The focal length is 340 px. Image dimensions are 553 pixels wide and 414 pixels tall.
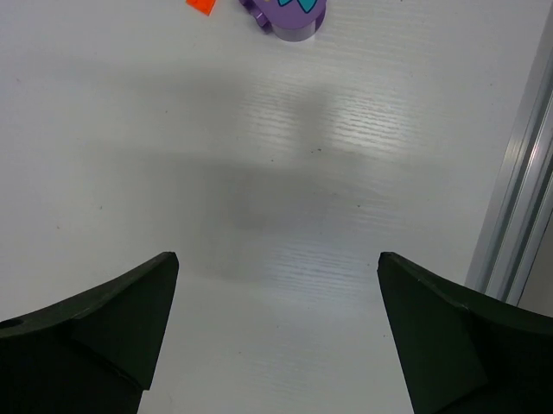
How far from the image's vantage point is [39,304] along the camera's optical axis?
0.279 m

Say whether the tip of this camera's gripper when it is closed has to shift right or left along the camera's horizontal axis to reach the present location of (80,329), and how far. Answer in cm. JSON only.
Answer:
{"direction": "left", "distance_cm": 4.4}

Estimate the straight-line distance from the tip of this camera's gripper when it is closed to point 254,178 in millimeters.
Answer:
102

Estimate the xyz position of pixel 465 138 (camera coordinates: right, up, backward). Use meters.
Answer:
(0.120, 0.048, -0.221)

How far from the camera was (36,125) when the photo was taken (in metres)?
0.241

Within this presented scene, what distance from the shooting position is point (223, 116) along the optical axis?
0.230 meters

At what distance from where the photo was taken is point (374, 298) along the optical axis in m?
0.254

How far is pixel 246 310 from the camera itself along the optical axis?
26.5 cm

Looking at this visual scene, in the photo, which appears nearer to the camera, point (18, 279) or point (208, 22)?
point (208, 22)

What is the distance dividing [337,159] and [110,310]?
17.4cm

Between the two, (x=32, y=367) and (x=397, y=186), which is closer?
(x=32, y=367)

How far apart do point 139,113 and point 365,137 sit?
0.508 feet

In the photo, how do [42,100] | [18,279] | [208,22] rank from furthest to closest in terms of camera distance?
[18,279]
[42,100]
[208,22]

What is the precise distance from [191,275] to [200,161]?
8.8cm

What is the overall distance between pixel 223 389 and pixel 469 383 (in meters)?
0.252

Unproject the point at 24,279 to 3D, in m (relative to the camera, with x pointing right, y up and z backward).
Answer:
(-0.210, -0.055, -0.274)

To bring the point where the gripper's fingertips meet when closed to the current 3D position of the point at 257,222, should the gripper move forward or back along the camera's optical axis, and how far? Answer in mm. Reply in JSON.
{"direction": "forward", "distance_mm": 97}

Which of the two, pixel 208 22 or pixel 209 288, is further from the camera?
pixel 209 288

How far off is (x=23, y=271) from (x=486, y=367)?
0.323 metres

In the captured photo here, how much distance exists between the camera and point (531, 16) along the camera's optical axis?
0.201 m

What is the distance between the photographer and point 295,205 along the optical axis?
241 millimetres

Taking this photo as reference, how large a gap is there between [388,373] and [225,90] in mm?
247

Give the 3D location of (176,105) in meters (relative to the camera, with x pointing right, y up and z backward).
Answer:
(-0.072, 0.072, -0.230)

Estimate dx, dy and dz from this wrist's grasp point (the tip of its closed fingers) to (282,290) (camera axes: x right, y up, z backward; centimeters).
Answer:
(0.2, -3.8, -10.9)

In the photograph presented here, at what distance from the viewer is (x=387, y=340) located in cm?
26.2

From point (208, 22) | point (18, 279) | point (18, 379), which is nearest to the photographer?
point (18, 379)

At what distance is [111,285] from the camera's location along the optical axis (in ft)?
0.346
